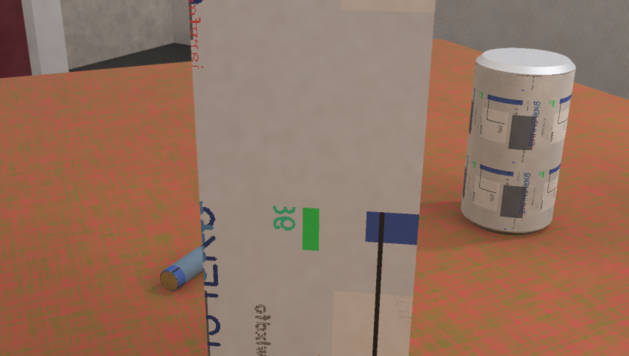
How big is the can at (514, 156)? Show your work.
Physical size ~ 13.2 cm
Endpoints: (506, 234), (527, 48)
Size in pixels = sqrt((527 - 506)**2 + (234 - 48)**2) = 187 px
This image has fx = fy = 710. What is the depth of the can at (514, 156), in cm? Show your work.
Depth = focal length * physical size / size in pixels = 710 * 13.2 / 187 = 50.1 cm
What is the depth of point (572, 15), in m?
3.183
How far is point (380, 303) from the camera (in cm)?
26.4
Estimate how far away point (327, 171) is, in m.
0.246
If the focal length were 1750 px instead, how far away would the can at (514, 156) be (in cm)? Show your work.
Depth = focal length * physical size / size in pixels = 1750 * 13.2 / 187 = 123.5 cm
